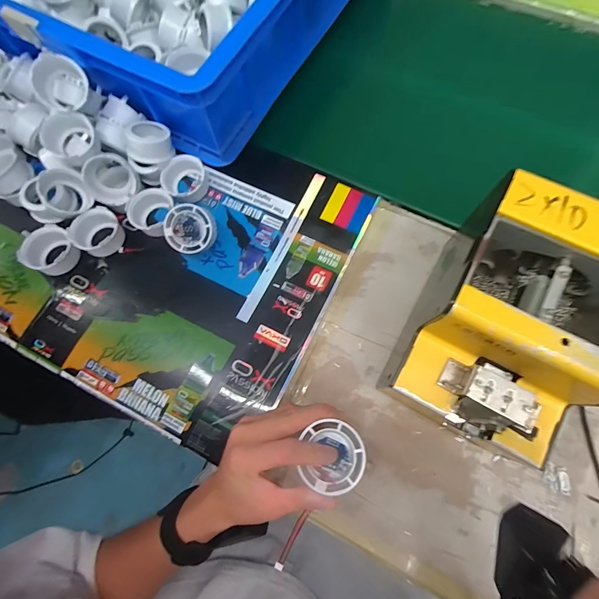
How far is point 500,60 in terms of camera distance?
570 millimetres

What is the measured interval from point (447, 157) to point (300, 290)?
524mm

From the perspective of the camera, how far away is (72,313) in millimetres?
375

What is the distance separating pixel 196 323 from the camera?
0.373 meters

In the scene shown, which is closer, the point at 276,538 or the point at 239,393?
the point at 239,393

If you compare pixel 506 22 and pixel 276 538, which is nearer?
pixel 276 538

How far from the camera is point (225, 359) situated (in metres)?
0.357

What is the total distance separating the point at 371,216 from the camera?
1.302 ft

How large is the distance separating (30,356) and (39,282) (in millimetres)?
85

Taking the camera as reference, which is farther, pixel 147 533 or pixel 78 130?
pixel 78 130

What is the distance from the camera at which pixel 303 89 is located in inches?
23.03

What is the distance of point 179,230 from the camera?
0.377 metres

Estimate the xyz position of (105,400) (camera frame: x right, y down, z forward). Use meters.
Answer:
(-0.207, 0.107, 0.351)

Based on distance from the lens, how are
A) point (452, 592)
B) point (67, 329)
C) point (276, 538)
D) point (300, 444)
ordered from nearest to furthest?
point (300, 444)
point (452, 592)
point (67, 329)
point (276, 538)

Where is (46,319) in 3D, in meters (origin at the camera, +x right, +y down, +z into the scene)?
(-0.289, 0.023, 0.377)

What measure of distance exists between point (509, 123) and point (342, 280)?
0.542 metres

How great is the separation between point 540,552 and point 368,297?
0.800 ft

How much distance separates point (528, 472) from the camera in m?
0.313

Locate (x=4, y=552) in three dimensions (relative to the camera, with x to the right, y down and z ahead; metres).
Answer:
(-0.280, 0.240, 0.314)

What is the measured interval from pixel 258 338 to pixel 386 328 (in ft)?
0.463

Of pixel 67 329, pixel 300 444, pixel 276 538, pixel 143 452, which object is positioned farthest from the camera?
pixel 143 452

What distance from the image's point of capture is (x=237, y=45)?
33.8 cm

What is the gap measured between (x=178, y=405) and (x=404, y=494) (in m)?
0.239
